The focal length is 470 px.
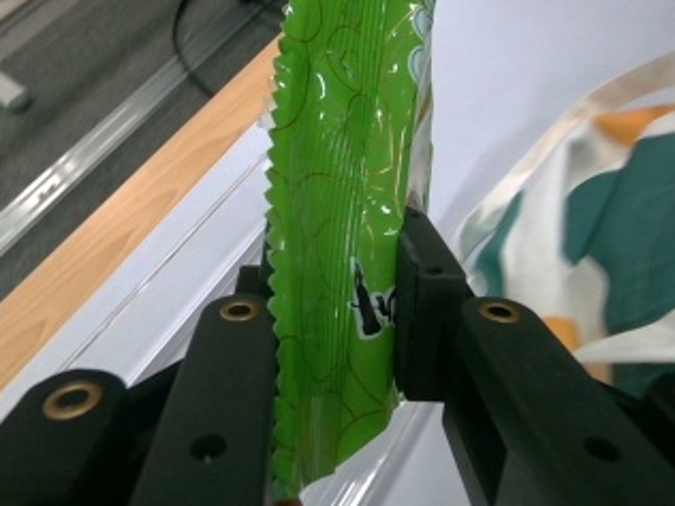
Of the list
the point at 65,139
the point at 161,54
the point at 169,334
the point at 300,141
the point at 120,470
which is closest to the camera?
the point at 120,470

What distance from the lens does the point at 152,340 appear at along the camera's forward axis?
0.310 meters

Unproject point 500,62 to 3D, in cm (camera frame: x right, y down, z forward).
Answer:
(15.1, -17.6, 43.7)

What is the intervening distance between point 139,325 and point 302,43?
27.8 centimetres

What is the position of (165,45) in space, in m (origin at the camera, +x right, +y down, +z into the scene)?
(-0.502, -0.604, 1.322)

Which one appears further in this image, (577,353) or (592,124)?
(592,124)

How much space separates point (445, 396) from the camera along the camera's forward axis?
0.087 meters

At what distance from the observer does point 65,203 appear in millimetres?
1092

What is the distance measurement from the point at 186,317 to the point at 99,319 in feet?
0.203

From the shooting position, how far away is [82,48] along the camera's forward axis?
51.42 inches

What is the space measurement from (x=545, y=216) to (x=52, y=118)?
1.316m

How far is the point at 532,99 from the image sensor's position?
420 mm

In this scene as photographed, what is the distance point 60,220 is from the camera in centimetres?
107.2

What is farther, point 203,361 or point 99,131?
point 99,131

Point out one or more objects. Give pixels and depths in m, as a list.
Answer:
- packet [344,191]: 0.091 m

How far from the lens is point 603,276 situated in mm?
247

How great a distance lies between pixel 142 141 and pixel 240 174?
938mm

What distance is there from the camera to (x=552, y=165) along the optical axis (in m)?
0.311
